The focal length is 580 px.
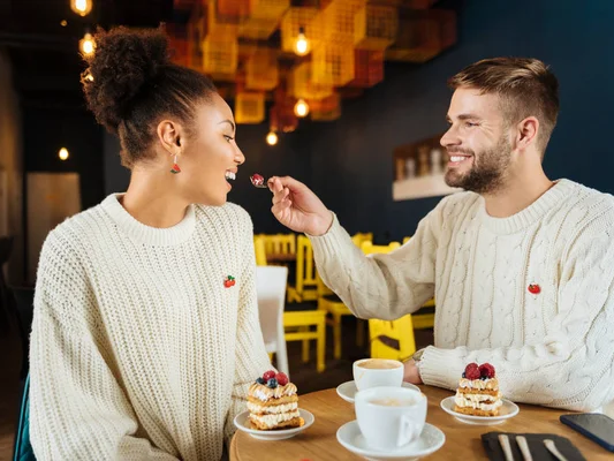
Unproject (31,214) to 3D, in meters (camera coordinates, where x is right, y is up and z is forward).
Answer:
(-6.03, 0.34, 12.72)

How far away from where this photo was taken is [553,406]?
1224 millimetres

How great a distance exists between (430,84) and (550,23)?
2.06 m

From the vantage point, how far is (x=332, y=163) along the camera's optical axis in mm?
9897

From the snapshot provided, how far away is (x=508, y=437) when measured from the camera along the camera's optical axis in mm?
964

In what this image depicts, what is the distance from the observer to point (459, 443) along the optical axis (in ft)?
3.25

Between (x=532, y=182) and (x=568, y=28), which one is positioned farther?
(x=568, y=28)

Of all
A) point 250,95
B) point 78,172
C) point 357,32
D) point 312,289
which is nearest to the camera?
point 357,32

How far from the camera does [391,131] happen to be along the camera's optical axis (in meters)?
7.73

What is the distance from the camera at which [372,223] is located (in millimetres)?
8419

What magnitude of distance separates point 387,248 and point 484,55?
2.38m

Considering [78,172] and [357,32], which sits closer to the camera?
[357,32]

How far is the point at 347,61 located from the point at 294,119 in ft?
11.9

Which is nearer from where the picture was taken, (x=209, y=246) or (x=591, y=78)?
(x=209, y=246)

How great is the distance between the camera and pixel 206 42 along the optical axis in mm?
5980

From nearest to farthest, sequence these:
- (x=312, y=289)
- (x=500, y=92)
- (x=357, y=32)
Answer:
(x=500, y=92) → (x=357, y=32) → (x=312, y=289)

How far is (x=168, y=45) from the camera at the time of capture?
4.55 feet

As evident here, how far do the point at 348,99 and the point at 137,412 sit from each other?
323 inches

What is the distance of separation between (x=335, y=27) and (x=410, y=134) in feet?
7.06

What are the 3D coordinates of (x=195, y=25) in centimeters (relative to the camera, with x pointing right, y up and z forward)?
(-124, 227, 644)

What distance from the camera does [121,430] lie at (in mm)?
1171

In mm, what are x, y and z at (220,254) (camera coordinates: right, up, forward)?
(-214, -58, 1434)

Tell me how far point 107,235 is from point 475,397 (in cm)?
84
